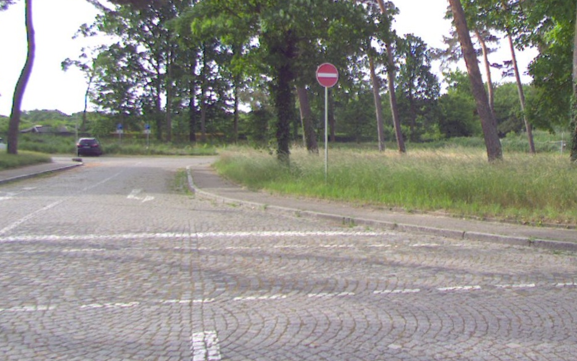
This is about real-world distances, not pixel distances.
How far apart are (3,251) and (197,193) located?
1009 cm

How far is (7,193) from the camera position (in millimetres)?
17492

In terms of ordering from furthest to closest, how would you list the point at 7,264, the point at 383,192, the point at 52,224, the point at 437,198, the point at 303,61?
1. the point at 303,61
2. the point at 383,192
3. the point at 437,198
4. the point at 52,224
5. the point at 7,264

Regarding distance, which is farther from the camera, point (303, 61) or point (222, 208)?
point (303, 61)

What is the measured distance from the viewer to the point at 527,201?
11590mm

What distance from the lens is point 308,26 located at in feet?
63.8

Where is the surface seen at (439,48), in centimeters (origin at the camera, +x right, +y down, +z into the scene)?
(1488, -1242, 5856)

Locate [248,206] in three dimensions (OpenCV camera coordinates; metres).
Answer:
(-0.91, 0.59, 14.87)

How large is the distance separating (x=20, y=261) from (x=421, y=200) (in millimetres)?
7792

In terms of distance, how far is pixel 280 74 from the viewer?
20.7 metres

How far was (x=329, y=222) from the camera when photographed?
40.9ft

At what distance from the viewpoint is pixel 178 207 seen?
14.4m

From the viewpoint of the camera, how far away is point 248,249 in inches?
345

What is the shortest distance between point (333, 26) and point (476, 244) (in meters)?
12.5

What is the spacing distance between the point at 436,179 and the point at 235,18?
27.6 ft

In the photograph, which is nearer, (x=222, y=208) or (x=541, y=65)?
(x=222, y=208)

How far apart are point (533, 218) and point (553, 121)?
14.6 metres

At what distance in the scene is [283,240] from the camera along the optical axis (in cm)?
955

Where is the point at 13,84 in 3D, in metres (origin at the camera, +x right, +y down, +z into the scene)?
(-14.30, -4.94, 34.20)

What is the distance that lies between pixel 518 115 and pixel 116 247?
18668 millimetres

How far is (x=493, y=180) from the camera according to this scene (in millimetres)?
12091

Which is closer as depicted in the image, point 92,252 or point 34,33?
point 92,252

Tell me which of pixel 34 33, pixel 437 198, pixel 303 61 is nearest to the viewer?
pixel 437 198
